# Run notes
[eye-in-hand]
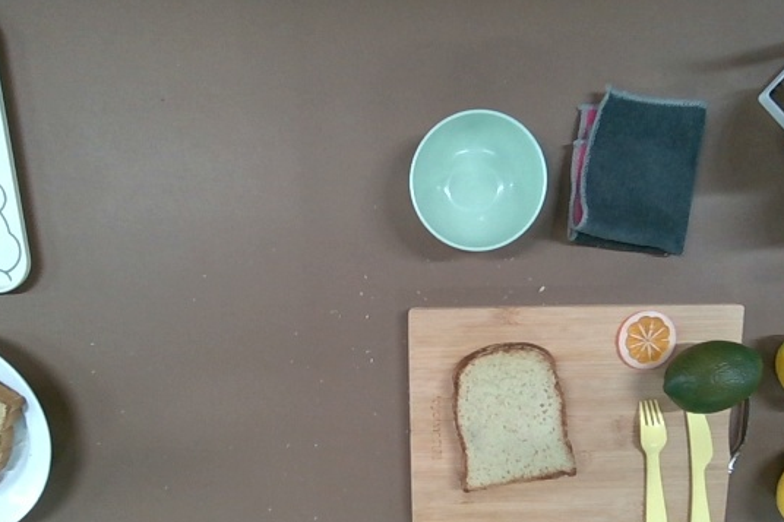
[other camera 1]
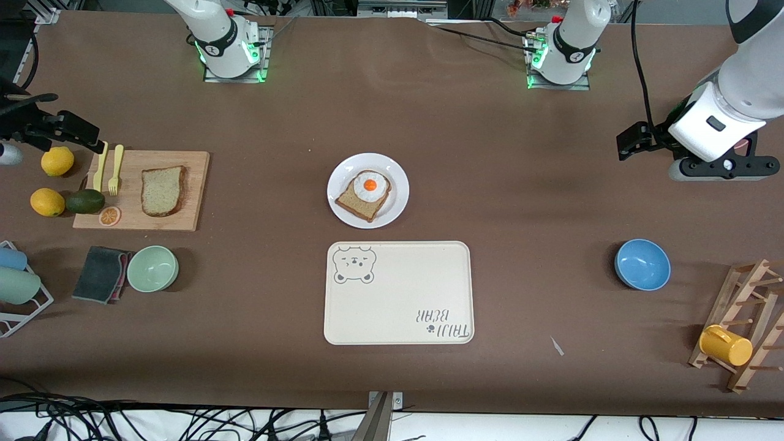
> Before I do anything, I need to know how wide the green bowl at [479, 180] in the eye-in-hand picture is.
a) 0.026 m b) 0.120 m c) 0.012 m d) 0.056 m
b
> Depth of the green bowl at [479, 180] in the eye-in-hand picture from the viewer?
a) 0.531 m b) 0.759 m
a
